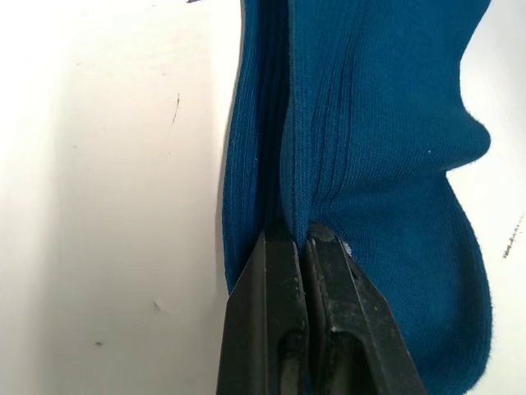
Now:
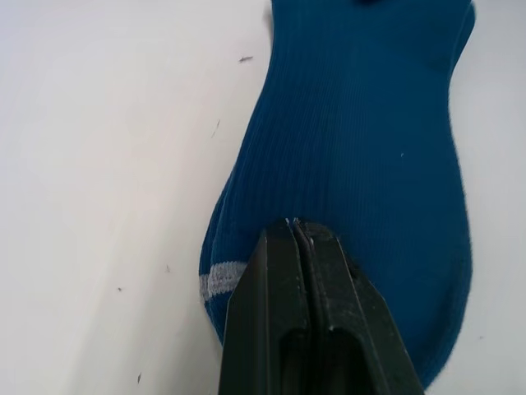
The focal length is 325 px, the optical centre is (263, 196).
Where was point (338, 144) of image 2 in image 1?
[350, 131]
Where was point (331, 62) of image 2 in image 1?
[328, 14]
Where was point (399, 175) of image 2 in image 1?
[407, 164]
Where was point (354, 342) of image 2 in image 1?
on the gripper
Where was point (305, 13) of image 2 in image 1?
out of view
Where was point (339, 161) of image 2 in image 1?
[354, 154]
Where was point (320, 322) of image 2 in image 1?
on the gripper
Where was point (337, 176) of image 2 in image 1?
[355, 173]
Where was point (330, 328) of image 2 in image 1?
on the gripper
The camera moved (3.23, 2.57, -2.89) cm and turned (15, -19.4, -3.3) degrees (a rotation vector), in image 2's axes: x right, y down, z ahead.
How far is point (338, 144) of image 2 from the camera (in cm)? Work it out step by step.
Match in image 1: (350, 131)
Lens distortion: small
Corrected for the turn = (350, 131) rotated by (-15, 19.4, 3.3) degrees = (485, 224)
Parallax in x = 485 − 338 = 147 px
Pixels from centre = 485 − 263 = 222 px
Depth = (focal length × move right − pixels from centre × move ahead) ÷ parallax = (325 × 3.23 − 222 × (-2.89)) ÷ 147 = (1049.75 − (-641.58)) ÷ 147 = 1691.33 ÷ 147 = 11.5 cm
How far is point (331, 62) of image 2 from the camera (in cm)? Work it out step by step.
Match in image 1: (328, 14)
Lens distortion: small
Corrected for the turn = (328, 14) rotated by (-15, 19.4, 3.3) degrees = (450, 105)
Parallax in x = 450 − 331 = 119 px
Pixels from centre = 450 − 263 = 187 px
Depth = (focal length × move right − pixels from centre × move ahead) ÷ parallax = (325 × 3.23 − 187 × (-2.89)) ÷ 119 = (1049.75 − (-540.43)) ÷ 119 = 1590.18 ÷ 119 = 13.4 cm
